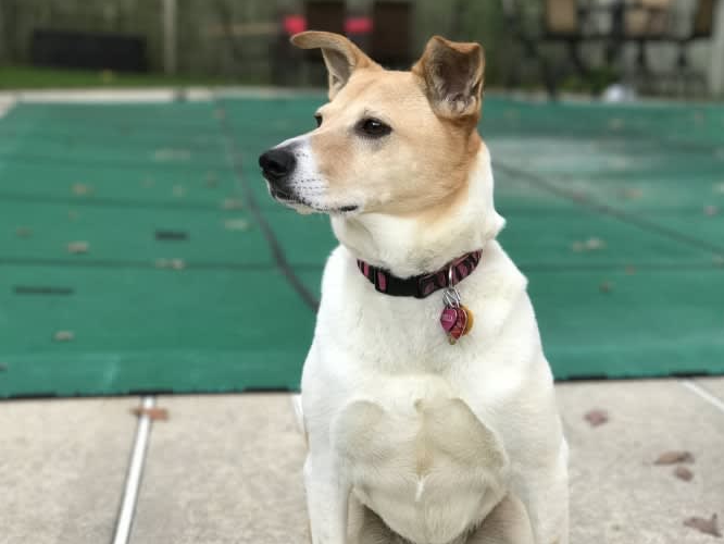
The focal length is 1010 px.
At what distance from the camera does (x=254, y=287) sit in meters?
5.30

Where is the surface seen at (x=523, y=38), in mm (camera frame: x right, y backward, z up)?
(2570, -16091, 3712)

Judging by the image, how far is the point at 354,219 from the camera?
225 cm

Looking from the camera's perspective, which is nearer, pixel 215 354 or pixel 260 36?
pixel 215 354

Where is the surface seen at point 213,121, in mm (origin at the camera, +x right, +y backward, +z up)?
(-1794, -12290, 1821)

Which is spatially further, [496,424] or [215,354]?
[215,354]

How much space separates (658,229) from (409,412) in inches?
201

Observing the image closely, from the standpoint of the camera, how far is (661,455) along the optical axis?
3379 mm

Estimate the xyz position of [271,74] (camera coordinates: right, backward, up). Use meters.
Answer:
(-1.85, -20.74, 4.03)

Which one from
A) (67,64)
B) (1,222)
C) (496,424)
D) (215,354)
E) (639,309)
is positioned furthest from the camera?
(67,64)

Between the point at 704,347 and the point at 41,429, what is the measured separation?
2.73 meters

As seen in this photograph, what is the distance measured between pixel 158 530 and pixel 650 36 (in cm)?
1452

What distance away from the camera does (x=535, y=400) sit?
82.6 inches

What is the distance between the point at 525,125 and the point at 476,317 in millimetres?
10516

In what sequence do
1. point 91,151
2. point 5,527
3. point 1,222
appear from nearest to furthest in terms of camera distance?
point 5,527, point 1,222, point 91,151

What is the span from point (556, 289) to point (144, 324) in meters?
2.13

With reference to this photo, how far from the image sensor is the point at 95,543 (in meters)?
2.74

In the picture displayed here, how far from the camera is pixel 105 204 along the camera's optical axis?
7239 millimetres

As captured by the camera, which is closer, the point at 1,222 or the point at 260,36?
the point at 1,222

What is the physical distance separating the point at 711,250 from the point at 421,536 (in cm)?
445

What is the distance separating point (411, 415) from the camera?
2.09m

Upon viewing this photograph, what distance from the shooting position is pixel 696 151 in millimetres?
10178

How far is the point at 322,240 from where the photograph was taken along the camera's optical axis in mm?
6326
